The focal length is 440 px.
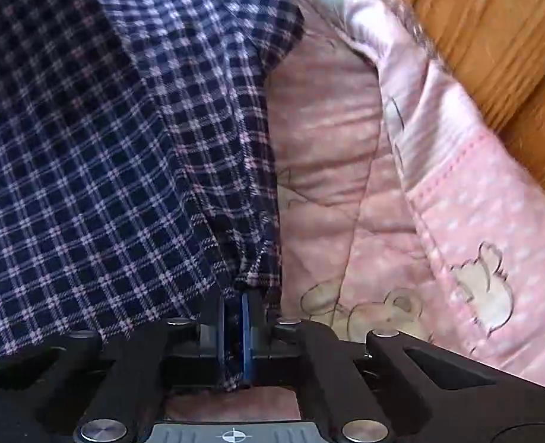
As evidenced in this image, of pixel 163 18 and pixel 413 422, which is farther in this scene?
pixel 163 18

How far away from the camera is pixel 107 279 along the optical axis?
0.586ft

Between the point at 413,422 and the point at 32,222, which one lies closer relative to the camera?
the point at 413,422

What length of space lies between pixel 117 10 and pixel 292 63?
0.11 metres

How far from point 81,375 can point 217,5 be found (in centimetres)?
21.1

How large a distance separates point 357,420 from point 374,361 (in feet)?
0.08

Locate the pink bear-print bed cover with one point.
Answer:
[456,232]

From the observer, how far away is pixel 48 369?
0.07 m

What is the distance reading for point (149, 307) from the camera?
0.574 feet

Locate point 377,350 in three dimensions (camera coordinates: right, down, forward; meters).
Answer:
(0.022, 0.027, 0.089)

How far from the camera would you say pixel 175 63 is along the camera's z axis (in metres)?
0.21

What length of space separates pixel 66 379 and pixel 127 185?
13.5 centimetres

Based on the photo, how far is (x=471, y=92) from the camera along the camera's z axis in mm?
204

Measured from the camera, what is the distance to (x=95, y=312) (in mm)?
172

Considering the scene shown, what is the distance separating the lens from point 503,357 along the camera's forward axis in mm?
162

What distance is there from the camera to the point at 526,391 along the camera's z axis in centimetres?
7.0

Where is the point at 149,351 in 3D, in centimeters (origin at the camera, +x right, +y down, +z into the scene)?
(-2.5, 2.6, 8.4)
